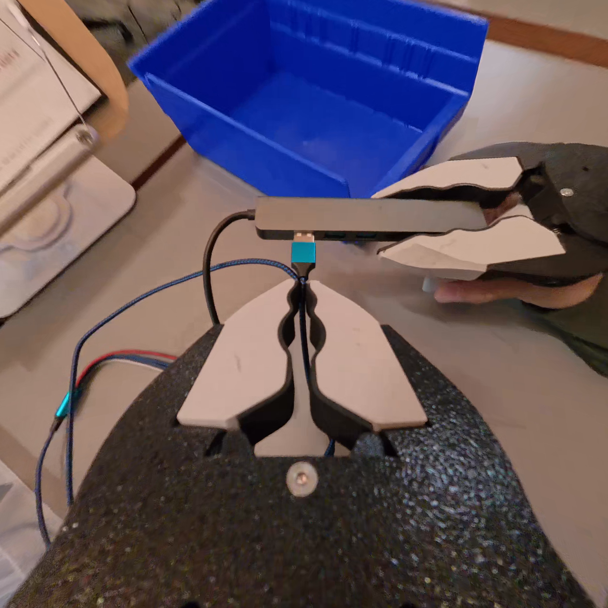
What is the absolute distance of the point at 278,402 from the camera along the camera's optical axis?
0.225 feet

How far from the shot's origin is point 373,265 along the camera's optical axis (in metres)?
0.27

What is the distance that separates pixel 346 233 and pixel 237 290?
167 mm

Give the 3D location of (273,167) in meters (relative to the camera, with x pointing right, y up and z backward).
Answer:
(-0.029, 0.129, -0.242)

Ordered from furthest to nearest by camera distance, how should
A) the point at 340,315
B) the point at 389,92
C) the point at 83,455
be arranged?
1. the point at 389,92
2. the point at 83,455
3. the point at 340,315

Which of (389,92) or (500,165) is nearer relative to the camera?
(500,165)

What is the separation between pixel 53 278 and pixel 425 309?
1.426 ft

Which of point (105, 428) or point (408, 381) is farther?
point (105, 428)

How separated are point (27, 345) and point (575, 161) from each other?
0.51 m

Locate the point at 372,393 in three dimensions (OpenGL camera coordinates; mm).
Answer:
(19, -25, -70)

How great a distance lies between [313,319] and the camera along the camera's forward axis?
99mm

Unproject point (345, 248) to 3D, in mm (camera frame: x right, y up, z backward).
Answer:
(47, 62, -284)

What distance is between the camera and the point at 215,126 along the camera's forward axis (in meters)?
0.25

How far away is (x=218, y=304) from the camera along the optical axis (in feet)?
0.92

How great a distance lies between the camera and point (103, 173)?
359 millimetres

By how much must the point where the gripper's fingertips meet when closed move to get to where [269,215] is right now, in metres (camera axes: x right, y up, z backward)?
(-0.020, 0.041, -0.008)

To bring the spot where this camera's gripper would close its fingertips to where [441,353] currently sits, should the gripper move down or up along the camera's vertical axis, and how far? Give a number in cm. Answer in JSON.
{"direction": "down", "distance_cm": 5.6}

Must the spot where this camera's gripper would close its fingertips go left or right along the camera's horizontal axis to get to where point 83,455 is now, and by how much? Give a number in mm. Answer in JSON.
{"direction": "left", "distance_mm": 210}

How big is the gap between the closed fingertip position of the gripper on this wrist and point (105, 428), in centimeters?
25.7

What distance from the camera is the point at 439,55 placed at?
0.850 ft

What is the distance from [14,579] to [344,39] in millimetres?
567

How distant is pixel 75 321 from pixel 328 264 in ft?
0.97

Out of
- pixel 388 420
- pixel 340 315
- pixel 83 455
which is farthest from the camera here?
pixel 83 455

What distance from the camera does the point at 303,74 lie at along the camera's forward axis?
1.206 feet

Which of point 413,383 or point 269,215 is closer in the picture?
point 413,383

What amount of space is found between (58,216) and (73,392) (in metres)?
0.23

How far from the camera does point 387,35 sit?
0.27 m
